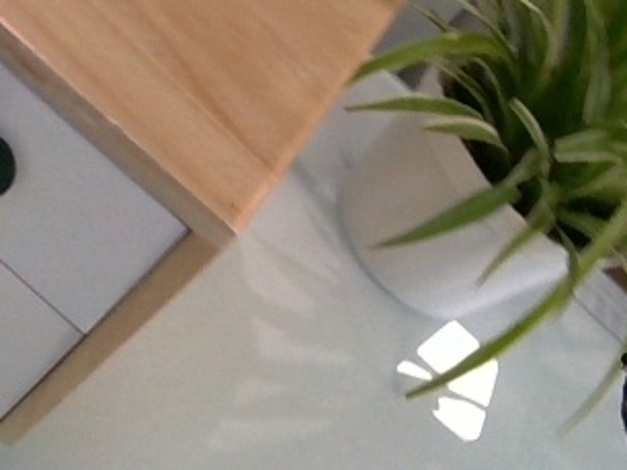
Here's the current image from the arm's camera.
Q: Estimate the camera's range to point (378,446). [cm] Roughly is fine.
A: 53 cm.
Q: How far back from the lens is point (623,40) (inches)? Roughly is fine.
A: 19 in.
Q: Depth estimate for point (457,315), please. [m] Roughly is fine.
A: 0.62 m.
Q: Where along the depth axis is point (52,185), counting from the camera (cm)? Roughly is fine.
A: 25 cm.
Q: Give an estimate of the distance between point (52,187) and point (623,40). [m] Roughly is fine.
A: 0.36 m.
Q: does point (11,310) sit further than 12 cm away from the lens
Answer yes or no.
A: Yes.
